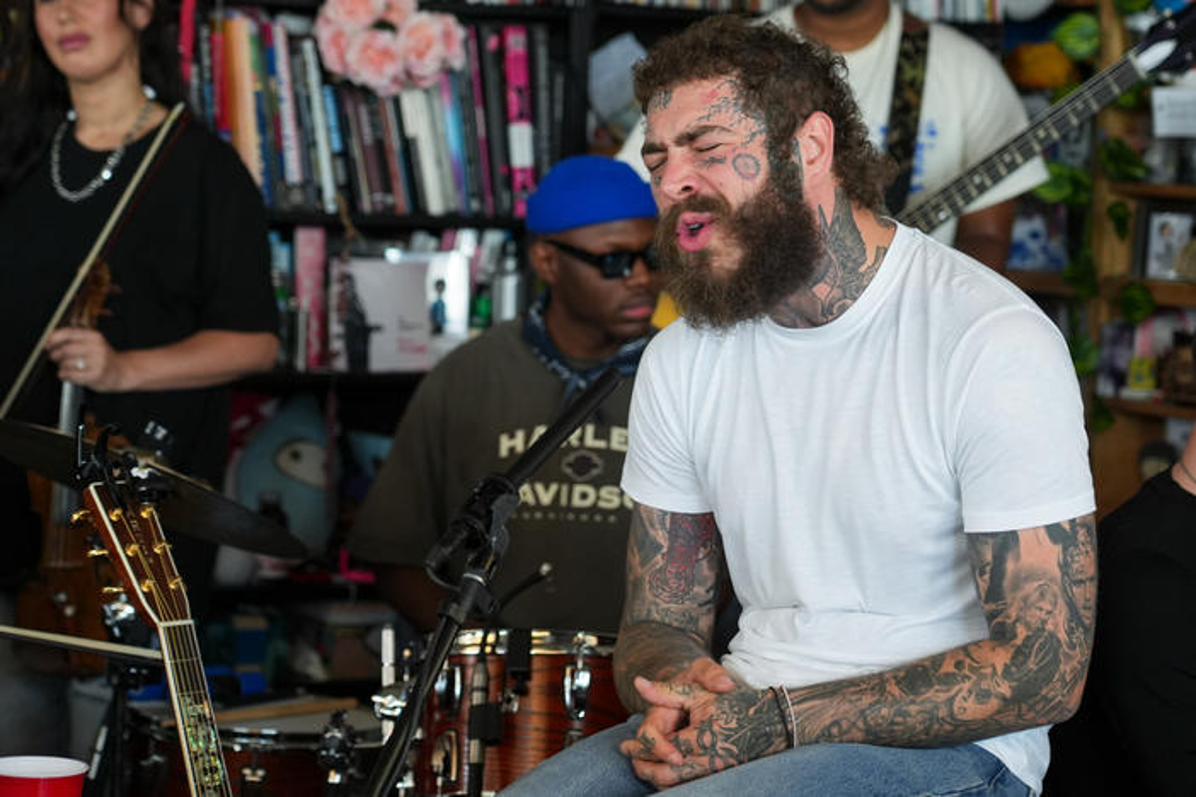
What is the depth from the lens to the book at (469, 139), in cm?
367.2
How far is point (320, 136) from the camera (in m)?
3.600
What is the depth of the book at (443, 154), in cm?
366.8
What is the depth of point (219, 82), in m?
3.531
